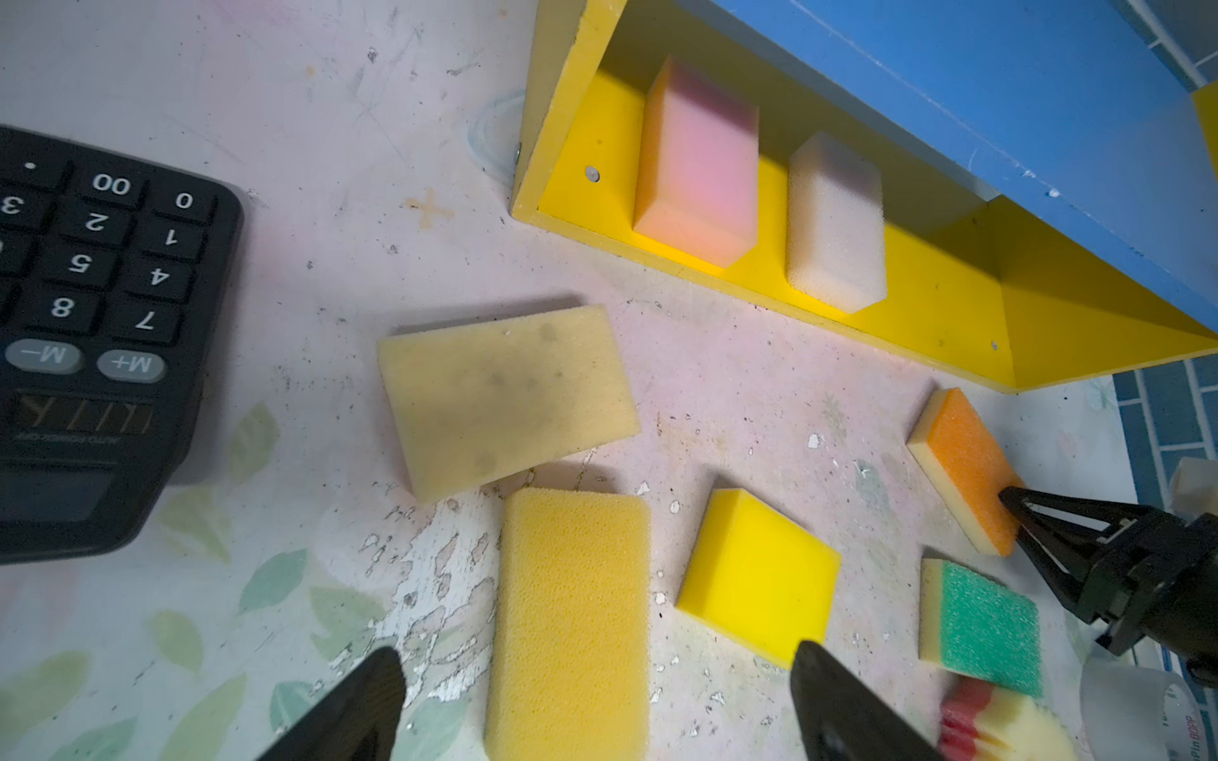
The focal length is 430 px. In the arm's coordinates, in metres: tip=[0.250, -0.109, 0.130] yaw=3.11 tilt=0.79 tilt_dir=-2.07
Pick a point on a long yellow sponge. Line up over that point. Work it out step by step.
Long yellow sponge: pixel (570, 612)
Going straight down, the gripper lands at: (478, 587)
Offset right in the image ≈ 0.036 m
Offset up in the image ≈ -0.010 m
Image right, in the arm's axes = (cos(yaw), sin(yaw)) = (cos(3.11), sin(3.11)) = (-1.000, 0.032)
Image up, in the arm's axes = (-sin(yaw), cos(yaw)) = (-0.032, -1.000)
Move = offset right × image right + offset up × image up = 0.036 × (-1.000, 0.032) + (-0.010) × (-0.032, -1.000) = (-0.036, 0.011) m
New position = tip + move = (0.250, -0.109) + (-0.036, 0.011) = (0.214, -0.098) m
Length of the move = √((-0.036)² + 0.011²) = 0.038 m
Lined up to begin with (within 0.02 m)? 0.038 ≥ 0.02, so no
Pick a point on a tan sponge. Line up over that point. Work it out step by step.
Tan sponge: pixel (501, 395)
Going straight down, the gripper lands at: (478, 587)
Offset right in the image ≈ 0.001 m
Offset up in the image ≈ 0.081 m
Image right, in the arm's axes = (cos(yaw), sin(yaw)) = (cos(3.11), sin(3.11)) = (-1.000, 0.032)
Image up, in the arm's axes = (-sin(yaw), cos(yaw)) = (-0.032, -1.000)
Move = offset right × image right + offset up × image up = 0.001 × (-1.000, 0.032) + 0.081 × (-0.032, -1.000) = (-0.004, -0.081) m
New position = tip + move = (0.250, -0.109) + (-0.004, -0.081) = (0.246, -0.190) m
Length of the move = √((-0.004)² + (-0.081)²) = 0.081 m
Lined up to begin with (within 0.02 m)? 0.081 ≥ 0.02, so no
